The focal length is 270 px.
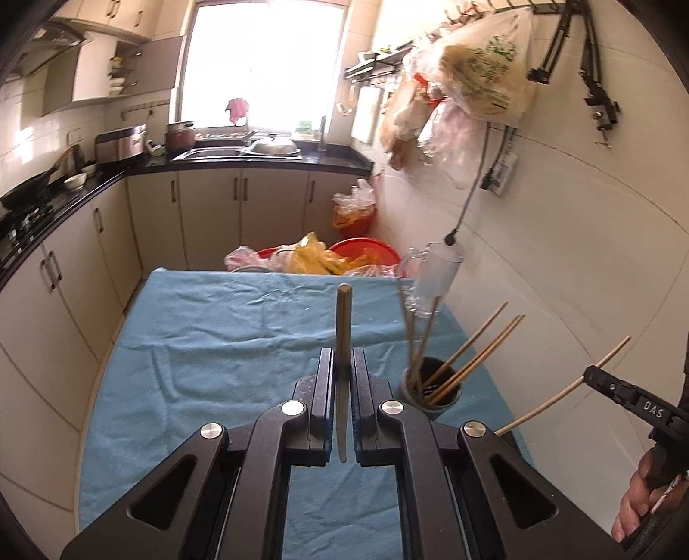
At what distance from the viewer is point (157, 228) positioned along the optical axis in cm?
127.8

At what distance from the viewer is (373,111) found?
1250 mm

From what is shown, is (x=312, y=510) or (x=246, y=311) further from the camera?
(x=246, y=311)

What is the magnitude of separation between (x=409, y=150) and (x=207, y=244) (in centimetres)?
122.4

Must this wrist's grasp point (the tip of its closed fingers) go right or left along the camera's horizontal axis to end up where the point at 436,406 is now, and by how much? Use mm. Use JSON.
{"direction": "right", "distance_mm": 113}

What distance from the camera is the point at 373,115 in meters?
1.263

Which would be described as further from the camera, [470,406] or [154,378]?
[470,406]

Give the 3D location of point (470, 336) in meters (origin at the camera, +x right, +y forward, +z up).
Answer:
(0.362, 0.682, -0.139)

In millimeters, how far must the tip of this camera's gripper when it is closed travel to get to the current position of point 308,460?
68

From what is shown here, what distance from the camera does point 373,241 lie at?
102.1 centimetres

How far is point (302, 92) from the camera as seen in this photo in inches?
58.78

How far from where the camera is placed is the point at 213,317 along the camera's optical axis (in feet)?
1.480

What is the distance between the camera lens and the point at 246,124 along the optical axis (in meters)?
1.475

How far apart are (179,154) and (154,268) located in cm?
75.4

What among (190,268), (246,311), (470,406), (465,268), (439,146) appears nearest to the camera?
(470,406)

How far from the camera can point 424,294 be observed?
1.793 feet

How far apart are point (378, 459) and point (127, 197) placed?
171.7 cm

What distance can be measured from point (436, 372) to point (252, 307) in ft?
1.153

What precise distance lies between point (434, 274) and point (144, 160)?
1727 mm

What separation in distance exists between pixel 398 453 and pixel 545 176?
24.29 inches

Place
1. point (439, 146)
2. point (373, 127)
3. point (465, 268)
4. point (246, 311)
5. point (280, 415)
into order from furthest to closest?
point (373, 127)
point (465, 268)
point (439, 146)
point (246, 311)
point (280, 415)

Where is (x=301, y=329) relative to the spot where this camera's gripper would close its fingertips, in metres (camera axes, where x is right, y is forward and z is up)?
(-0.075, 0.345, -0.043)

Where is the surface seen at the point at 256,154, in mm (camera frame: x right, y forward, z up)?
(-485, 1311, 755)

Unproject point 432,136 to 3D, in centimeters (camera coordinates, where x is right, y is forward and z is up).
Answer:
(24.0, 59.2, 39.9)

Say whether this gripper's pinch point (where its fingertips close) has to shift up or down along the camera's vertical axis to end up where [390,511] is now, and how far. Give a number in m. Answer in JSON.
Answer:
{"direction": "down", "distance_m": 0.250}

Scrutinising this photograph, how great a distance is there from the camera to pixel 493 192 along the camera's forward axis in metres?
0.566

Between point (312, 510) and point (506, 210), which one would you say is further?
point (506, 210)
